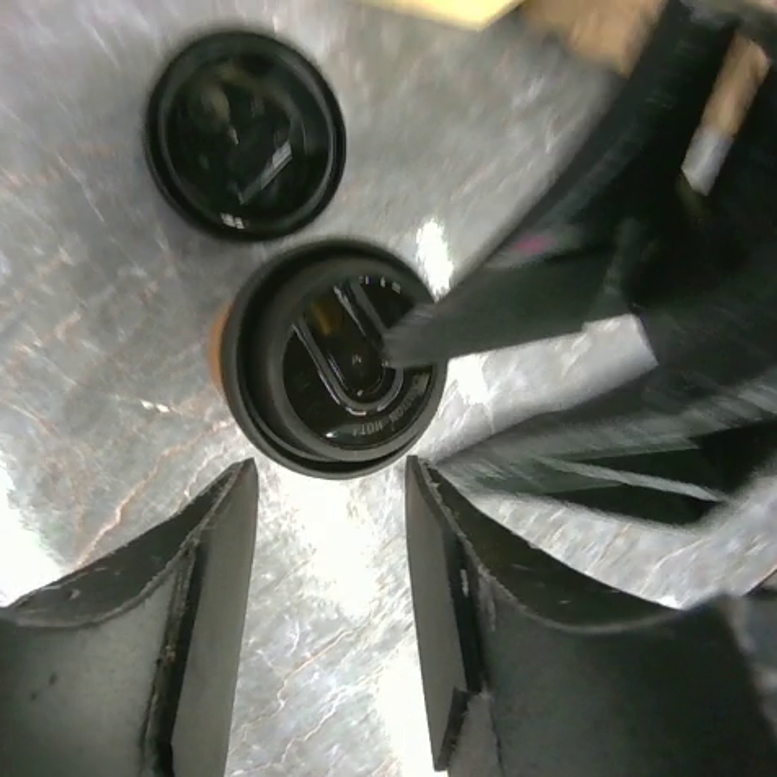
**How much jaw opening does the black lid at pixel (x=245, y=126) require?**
Probably around 8.9 centimetres.

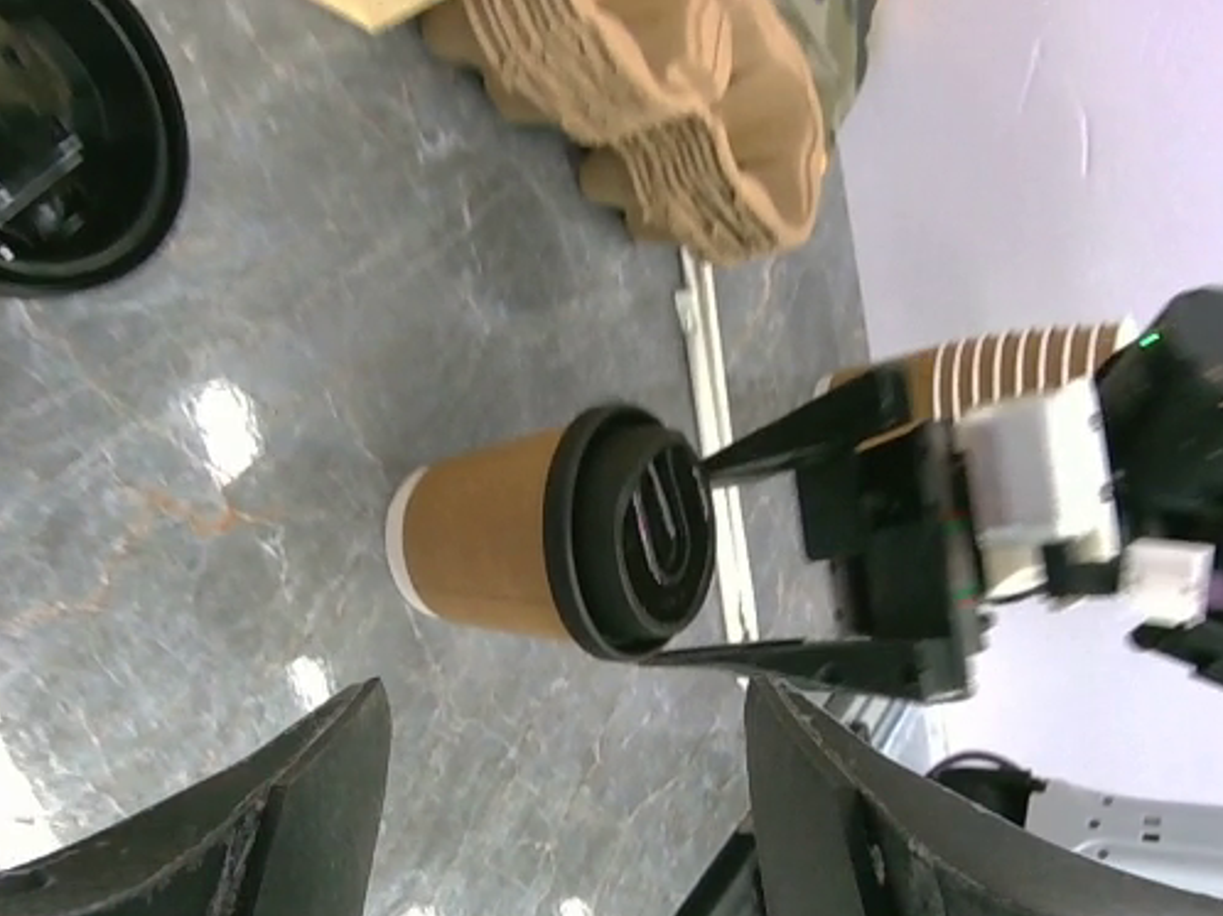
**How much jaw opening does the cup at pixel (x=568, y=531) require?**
Probably around 7.6 centimetres.

